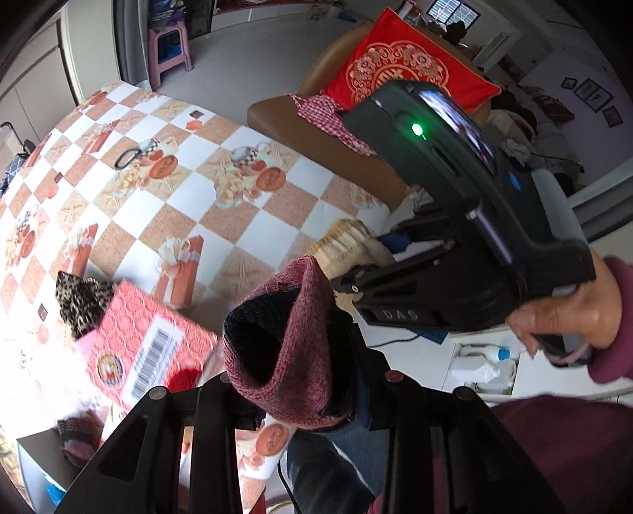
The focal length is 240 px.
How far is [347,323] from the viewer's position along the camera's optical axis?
0.350 feet

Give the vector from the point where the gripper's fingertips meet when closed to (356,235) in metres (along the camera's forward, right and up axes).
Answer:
(0.043, 0.033, 0.060)

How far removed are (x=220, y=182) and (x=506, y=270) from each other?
347 millimetres

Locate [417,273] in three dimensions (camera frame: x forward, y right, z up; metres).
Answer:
(0.109, 0.052, -0.002)

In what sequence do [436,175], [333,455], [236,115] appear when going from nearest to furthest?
[436,175] → [333,455] → [236,115]

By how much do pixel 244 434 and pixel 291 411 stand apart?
0.755 feet

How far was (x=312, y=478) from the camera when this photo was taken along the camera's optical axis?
1.031ft

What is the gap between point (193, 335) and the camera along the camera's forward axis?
0.126 metres

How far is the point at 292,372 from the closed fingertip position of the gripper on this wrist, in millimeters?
63

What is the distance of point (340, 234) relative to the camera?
0.176 meters

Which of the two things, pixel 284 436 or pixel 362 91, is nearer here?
pixel 284 436

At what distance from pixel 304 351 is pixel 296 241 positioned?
26.2 centimetres

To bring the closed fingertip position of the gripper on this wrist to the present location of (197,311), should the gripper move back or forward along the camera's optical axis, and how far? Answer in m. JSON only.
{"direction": "forward", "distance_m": 0.134}

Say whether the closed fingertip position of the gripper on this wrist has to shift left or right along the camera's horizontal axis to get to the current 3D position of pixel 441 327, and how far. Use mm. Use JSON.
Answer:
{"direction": "right", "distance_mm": 56}

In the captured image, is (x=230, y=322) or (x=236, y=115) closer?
(x=230, y=322)

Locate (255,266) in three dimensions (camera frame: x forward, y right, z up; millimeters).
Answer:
(301, -69, 4)

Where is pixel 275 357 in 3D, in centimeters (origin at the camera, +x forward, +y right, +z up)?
(7.8, -1.2, -2.9)

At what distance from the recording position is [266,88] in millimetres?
1189

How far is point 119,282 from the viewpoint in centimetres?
23.9

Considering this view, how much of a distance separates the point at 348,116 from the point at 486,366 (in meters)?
1.152

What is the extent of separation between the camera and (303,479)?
12.60 inches

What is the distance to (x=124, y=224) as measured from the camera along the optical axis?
0.260 m

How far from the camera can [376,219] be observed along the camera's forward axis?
0.373m

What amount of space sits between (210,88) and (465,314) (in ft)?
5.364

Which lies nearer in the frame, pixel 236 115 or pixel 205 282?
pixel 205 282

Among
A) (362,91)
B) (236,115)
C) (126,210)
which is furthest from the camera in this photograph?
(236,115)

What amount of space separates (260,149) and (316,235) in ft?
0.574
